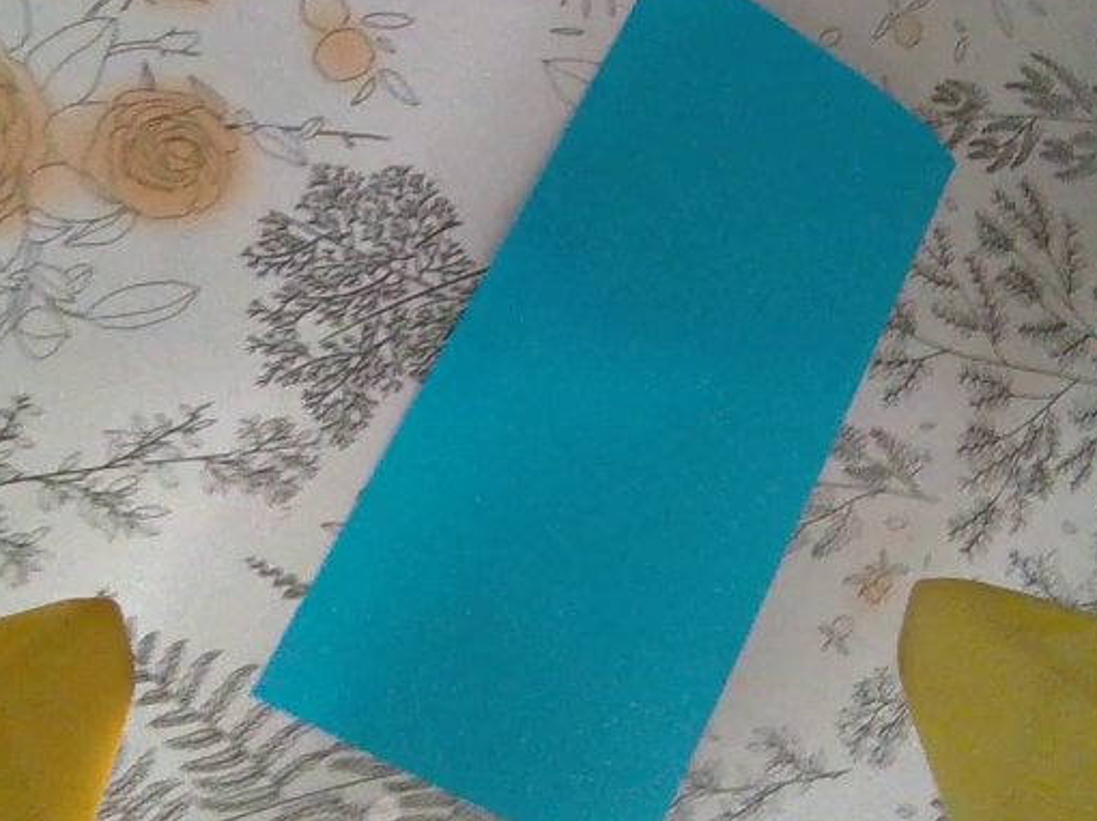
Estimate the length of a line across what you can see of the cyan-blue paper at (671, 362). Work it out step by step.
True size ≈ 19.8 cm
Edge pixels: (442, 786), (835, 60)
Apparent size = √((835 − 442)² + (786 − 60)²) = 826 px
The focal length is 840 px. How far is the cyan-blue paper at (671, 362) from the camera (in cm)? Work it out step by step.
Depth = focal length × true size / apparent size = 840 × 19.8 / 826 = 20.1 cm
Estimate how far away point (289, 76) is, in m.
0.175
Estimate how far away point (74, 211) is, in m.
0.162
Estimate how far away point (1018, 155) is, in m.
0.235
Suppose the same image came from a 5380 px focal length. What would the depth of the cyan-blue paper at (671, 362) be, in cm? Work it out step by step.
Depth = focal length × true size / apparent size = 5380 × 19.8 / 826 = 129.0 cm
